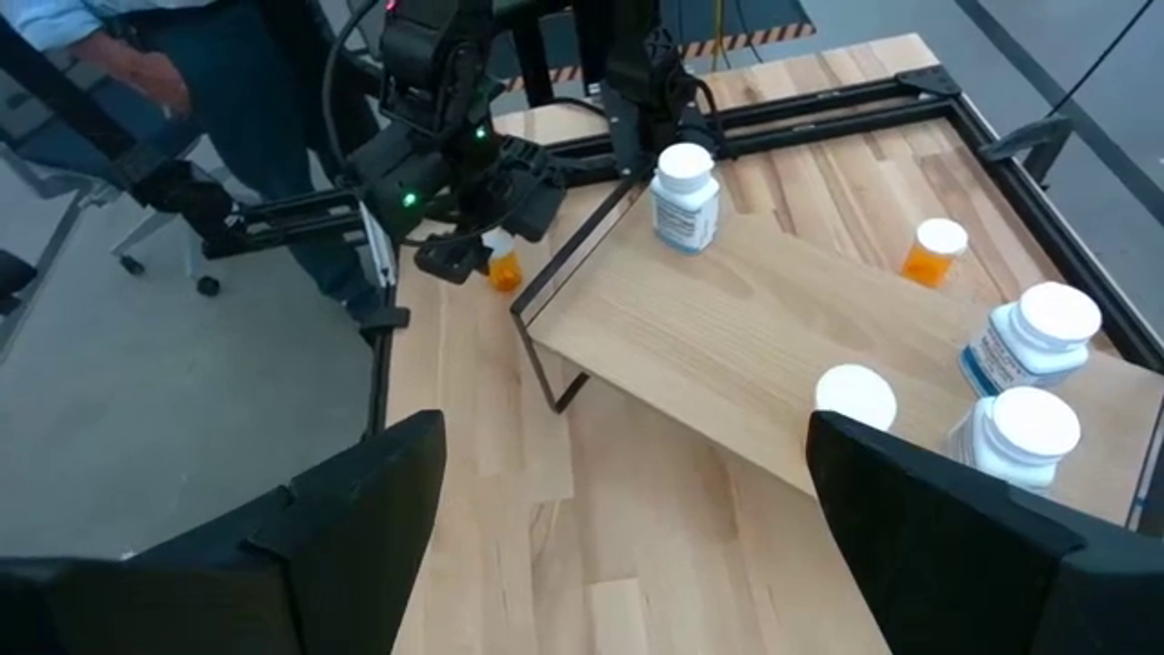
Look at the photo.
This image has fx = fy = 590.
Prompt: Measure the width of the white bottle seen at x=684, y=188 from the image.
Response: 5.0 cm

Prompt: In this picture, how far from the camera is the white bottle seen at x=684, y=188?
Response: 44.8 cm

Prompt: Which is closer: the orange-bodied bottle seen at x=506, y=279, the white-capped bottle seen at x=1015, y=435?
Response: The white-capped bottle

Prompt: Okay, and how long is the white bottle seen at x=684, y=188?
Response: 8.9 cm

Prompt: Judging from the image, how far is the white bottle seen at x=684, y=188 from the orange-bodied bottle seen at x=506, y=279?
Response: 29.7 cm

